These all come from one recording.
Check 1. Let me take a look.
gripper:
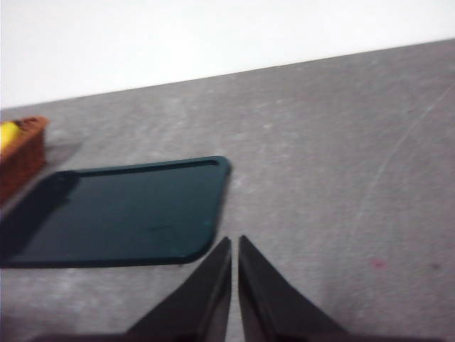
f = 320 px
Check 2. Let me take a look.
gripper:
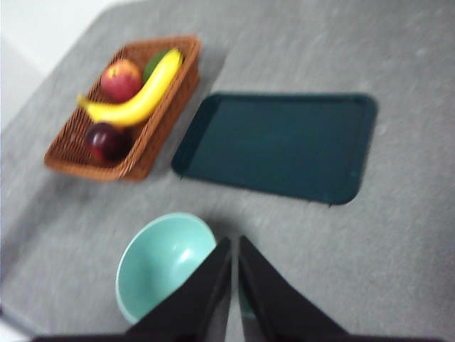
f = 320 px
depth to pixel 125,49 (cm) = 61.2
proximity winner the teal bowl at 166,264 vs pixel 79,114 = teal bowl at 166,264
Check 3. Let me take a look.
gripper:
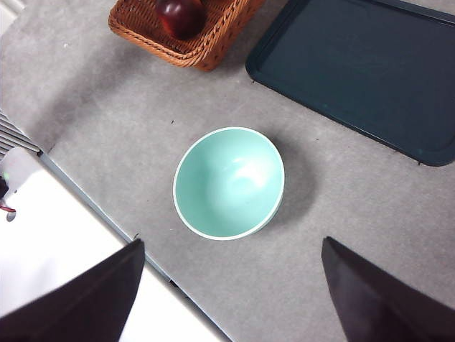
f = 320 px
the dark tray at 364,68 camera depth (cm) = 36.9
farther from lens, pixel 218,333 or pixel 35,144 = pixel 35,144
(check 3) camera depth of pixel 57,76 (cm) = 56.5
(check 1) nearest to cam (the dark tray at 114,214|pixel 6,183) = dark tray at 114,214
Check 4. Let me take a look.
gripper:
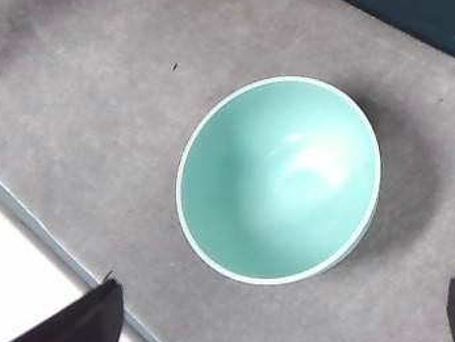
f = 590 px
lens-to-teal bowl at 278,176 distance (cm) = 37.7
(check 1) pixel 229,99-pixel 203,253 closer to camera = pixel 203,253
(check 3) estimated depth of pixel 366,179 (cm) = 33.2
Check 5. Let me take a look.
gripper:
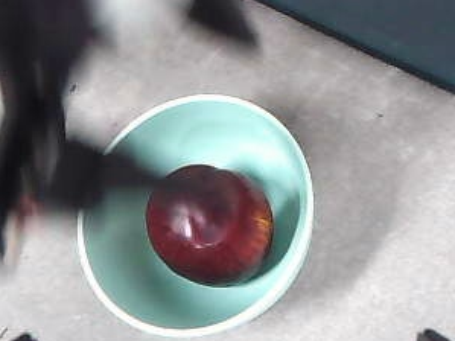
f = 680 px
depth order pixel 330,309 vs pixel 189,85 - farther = pixel 189,85
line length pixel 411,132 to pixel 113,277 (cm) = 17.1
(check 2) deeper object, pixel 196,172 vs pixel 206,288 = pixel 196,172
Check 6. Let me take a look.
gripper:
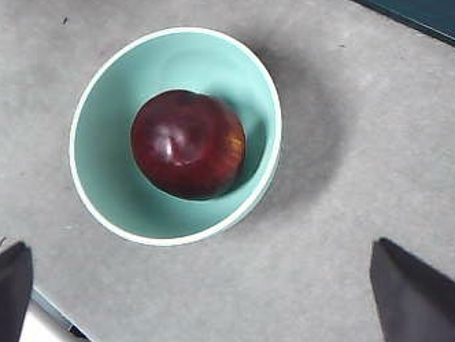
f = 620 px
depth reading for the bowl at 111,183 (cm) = 34.9
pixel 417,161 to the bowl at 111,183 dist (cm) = 16.9
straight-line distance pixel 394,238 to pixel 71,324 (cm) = 19.7
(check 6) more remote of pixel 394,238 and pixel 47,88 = pixel 47,88
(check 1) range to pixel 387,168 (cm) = 32.7
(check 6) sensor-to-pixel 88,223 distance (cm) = 38.9
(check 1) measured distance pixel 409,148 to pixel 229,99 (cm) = 32.0
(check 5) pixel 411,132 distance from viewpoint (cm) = 36.0
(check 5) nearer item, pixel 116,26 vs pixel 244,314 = pixel 116,26
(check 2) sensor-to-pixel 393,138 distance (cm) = 37.7
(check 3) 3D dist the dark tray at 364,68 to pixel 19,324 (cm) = 39.0
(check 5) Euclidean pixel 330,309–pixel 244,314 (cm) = 7.0
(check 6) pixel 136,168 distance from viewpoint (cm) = 36.7
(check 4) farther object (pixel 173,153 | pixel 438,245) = pixel 173,153
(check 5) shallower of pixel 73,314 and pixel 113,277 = pixel 113,277
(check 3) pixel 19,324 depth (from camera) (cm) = 7.1
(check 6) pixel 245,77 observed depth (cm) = 34.5
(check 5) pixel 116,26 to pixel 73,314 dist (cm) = 24.6
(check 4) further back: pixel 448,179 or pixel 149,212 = pixel 149,212
